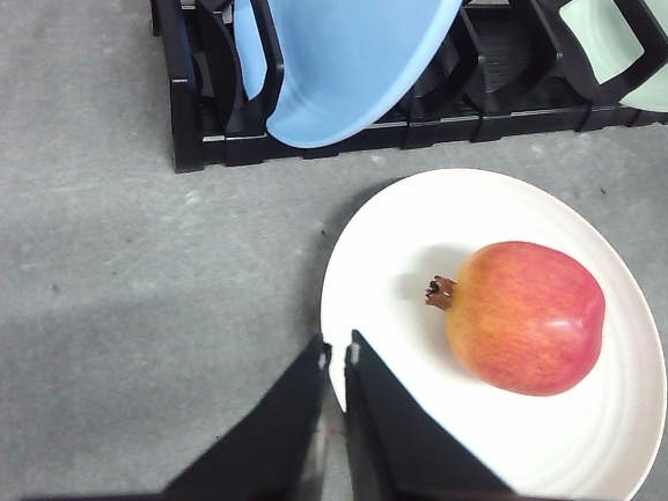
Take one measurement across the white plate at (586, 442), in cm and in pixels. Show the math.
Real size ≈ 20.5 cm
Opposite edges: (336, 246), (665, 407)
Size in pixels = sqrt((665 - 336)^2 + (407 - 246)^2) = 366 px
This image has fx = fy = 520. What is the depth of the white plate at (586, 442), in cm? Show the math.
Depth = focal length * real size / size in pixels = 520 * 20.5 / 366 = 29.1 cm
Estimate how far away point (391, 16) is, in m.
0.249
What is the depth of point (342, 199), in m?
0.335
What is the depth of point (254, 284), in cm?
29.6
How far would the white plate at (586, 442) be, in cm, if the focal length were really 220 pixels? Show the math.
Depth = focal length * real size / size in pixels = 220 * 20.5 / 366 = 12.3 cm
